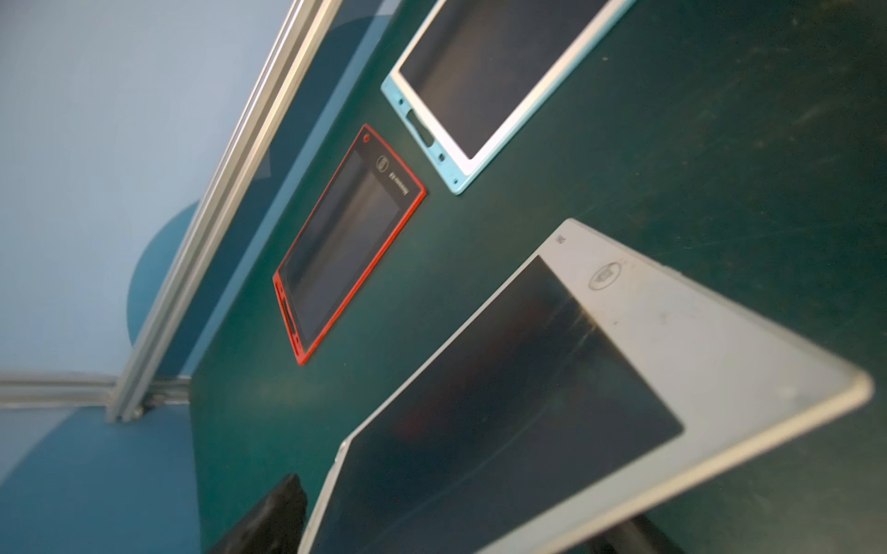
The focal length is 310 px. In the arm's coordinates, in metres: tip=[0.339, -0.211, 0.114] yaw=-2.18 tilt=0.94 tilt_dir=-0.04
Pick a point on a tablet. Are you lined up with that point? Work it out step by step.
Tablet: pixel (374, 193)
Spot straight below the gripper: (548, 438)
Error right in the picture ≈ -0.151 m
Error up in the picture ≈ 0.206 m
Picture right, in the arm's axes = (cos(yaw), sin(yaw)) = (cos(-2.18), sin(-2.18)) = (-0.572, -0.820)
Picture up, in the arm's axes = (-sin(yaw), cos(yaw)) = (0.820, -0.572)
Move = error right · picture right + error up · picture up = -0.151 · (-0.572, -0.820) + 0.206 · (0.820, -0.572) = (0.255, 0.006) m
Goal = tip + move = (0.339, -0.211) + (0.255, 0.006) = (0.594, -0.205) m
Length of the move = √(0.255² + 0.006²) = 0.255 m
Lined up (within 0.02 m)? 0.255 ≥ 0.02, so no
